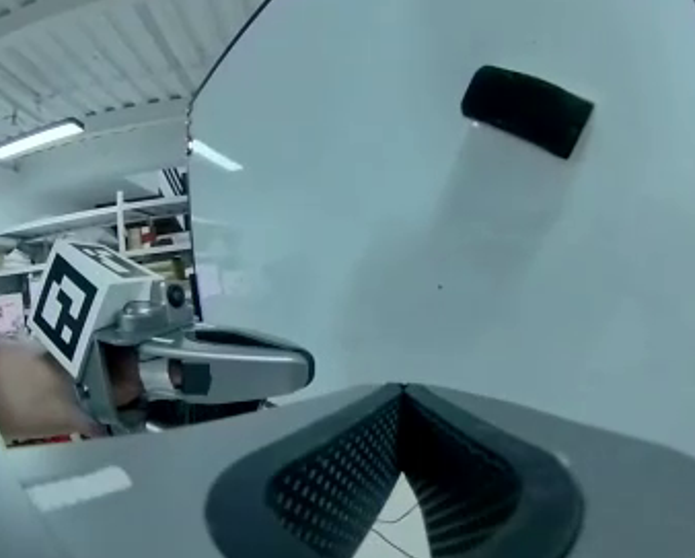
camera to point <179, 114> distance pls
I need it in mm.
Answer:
3289 mm
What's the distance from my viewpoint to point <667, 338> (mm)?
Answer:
178 mm
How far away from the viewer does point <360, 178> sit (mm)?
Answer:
407 mm
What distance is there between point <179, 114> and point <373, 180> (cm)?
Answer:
398.6 cm
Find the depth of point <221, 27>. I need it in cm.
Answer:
212.6 cm
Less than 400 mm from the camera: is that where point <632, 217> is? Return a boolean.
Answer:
true
